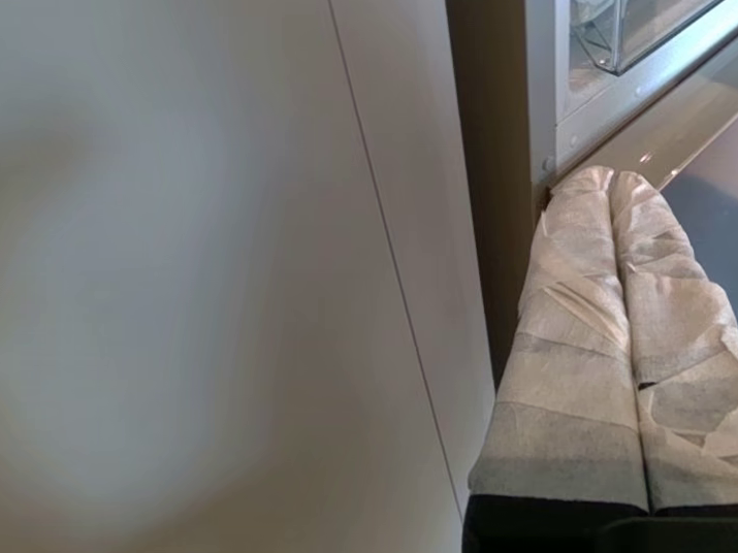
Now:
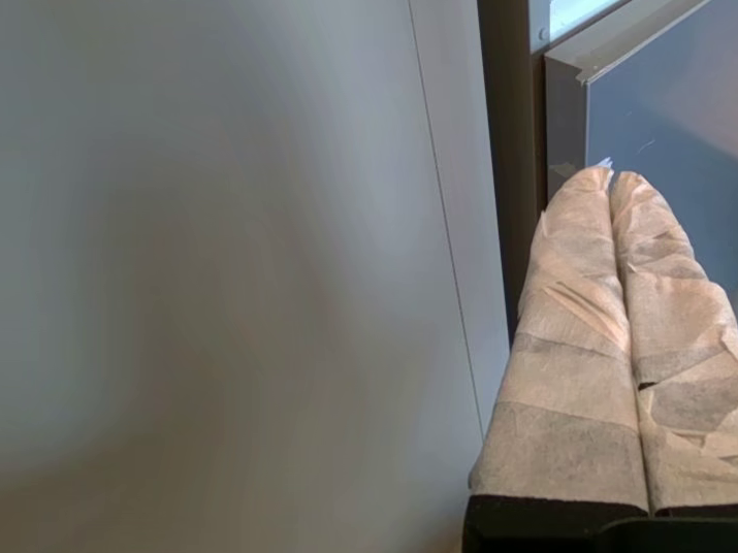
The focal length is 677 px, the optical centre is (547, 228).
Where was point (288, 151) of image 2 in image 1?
[196, 383]
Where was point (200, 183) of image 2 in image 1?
[55, 463]
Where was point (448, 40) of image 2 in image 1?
[423, 193]
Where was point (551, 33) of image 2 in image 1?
[558, 160]
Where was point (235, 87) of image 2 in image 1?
[101, 332]
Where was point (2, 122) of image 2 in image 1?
out of view
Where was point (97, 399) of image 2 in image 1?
out of view
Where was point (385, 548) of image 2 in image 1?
out of view
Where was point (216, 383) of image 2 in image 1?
out of view
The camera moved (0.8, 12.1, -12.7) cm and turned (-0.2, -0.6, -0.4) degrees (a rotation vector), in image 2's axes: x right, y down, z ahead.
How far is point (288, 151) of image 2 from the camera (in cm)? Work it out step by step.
Same point in image 1: (196, 383)
Lens distortion: small
Without the rotation = (196, 383) rotated by (0.2, 0.6, 0.4) degrees = (204, 377)
Shift in y = 377 - 151 = 226 px
Pixels from centre = 377 - 228 = 149 px
Depth = (focal length * move down - pixels from centre * move ahead) / shift = (677 * 12.1 - 149 * (-12.7)) / 226 = (8191.7 - (-1892.3)) / 226 = 10084 / 226 = 44.6 cm
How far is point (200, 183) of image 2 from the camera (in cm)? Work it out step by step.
Same point in image 1: (55, 463)
Lens distortion: small
Without the rotation = (55, 463) rotated by (0.2, 0.6, 0.4) degrees = (65, 455)
Shift in y = 455 - 183 = 272 px
Pixels from centre = 455 - 228 = 227 px
Depth = (focal length * move down - pixels from centre * move ahead) / shift = (677 * 12.1 - 227 * (-12.7)) / 272 = (8191.7 - (-2882.9)) / 272 = 11074.6 / 272 = 40.7 cm
